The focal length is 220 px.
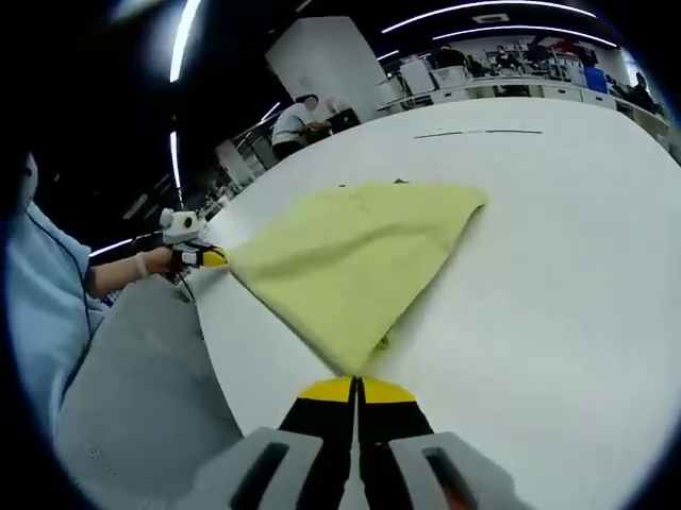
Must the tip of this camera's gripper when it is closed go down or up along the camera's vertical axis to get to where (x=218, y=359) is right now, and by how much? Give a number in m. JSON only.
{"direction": "down", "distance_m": 0.039}

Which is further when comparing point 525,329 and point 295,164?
point 295,164

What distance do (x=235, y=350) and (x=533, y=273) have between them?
10.33 inches

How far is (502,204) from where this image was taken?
167 millimetres

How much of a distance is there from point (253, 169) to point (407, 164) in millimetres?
5754

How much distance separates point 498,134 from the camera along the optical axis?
285 mm

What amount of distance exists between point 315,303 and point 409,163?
28.3 cm

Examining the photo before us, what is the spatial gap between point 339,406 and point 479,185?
24.2 centimetres

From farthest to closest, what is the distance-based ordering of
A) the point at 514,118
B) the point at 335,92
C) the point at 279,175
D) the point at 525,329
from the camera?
the point at 335,92 > the point at 279,175 > the point at 514,118 > the point at 525,329

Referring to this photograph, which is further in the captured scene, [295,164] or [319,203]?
[295,164]

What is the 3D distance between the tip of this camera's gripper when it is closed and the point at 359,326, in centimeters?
2.7

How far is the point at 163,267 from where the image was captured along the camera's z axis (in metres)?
0.357

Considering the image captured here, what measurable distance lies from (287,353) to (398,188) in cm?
22.4

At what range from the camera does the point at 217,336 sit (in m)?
0.230

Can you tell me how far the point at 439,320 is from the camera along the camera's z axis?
126 mm

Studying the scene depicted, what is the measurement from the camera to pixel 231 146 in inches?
172.41

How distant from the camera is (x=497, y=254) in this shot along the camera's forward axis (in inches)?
5.38

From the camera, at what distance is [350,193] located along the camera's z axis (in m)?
0.320

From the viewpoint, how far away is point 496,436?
6.6 cm

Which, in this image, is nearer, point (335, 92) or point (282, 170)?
point (282, 170)

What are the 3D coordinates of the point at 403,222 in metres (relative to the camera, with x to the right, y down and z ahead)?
(0.049, -0.046, 0.202)

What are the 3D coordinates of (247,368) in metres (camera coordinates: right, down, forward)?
(-0.092, 0.085, 0.170)

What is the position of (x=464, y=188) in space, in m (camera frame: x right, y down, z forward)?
(0.119, -0.088, 0.205)

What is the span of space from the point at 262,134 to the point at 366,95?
3.620 m

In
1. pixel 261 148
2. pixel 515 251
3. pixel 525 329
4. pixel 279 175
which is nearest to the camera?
pixel 525 329

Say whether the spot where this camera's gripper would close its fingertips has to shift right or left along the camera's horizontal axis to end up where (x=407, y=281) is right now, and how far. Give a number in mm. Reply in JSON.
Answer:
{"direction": "right", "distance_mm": 28}

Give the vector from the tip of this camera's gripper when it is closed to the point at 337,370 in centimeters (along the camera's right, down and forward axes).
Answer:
(-2.0, 0.7, 0.4)
